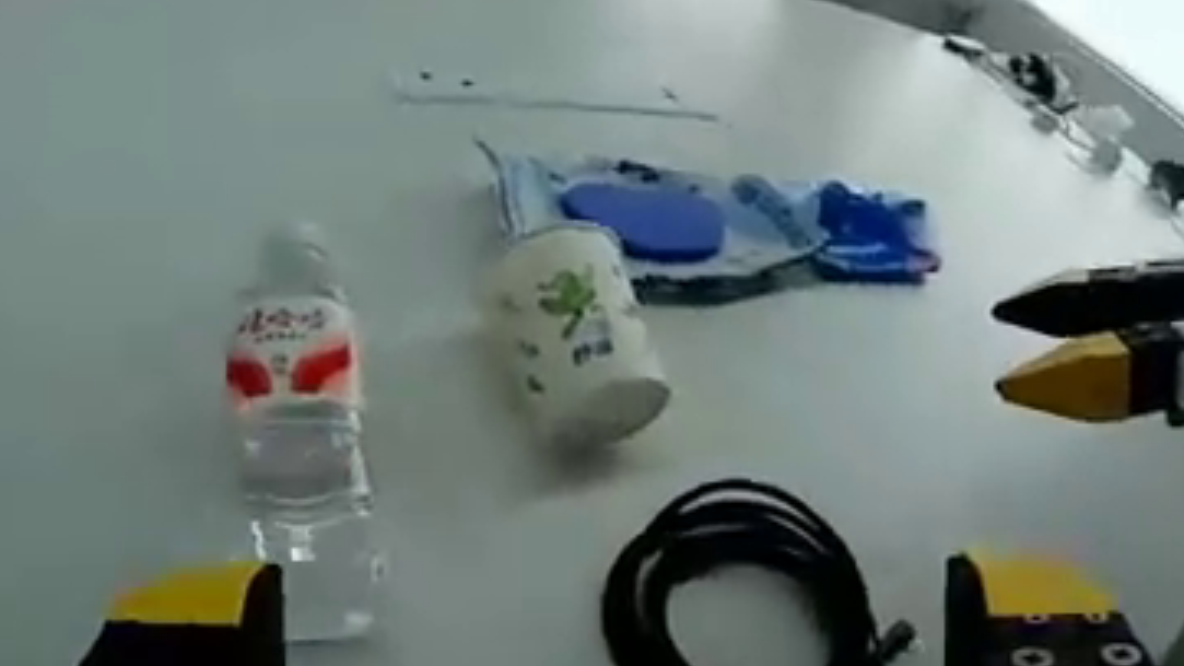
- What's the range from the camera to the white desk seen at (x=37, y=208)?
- Roughly 28.5 centimeters.
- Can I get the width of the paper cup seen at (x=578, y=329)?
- 6.1 centimeters
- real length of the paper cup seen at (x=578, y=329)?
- Estimated 9.7 centimeters.
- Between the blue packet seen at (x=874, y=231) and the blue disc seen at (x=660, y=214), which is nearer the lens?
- The closer one is the blue disc.
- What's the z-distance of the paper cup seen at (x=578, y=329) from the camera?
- Depth: 27.0 centimeters.
